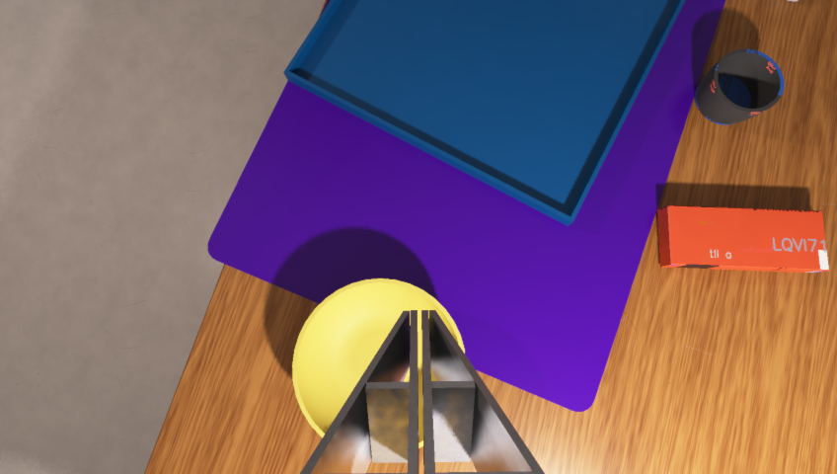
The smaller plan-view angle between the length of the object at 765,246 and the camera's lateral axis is 2 deg.
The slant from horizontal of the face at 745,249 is 0 deg.
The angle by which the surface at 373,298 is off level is 47 deg.
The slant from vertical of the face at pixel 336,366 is 60 deg.
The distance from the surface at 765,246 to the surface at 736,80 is 0.149 metres.
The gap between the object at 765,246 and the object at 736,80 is 0.074 metres.
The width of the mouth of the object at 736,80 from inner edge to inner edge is 0.049 metres.
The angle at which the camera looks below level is 80 deg.
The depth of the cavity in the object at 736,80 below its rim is 0.029 metres.
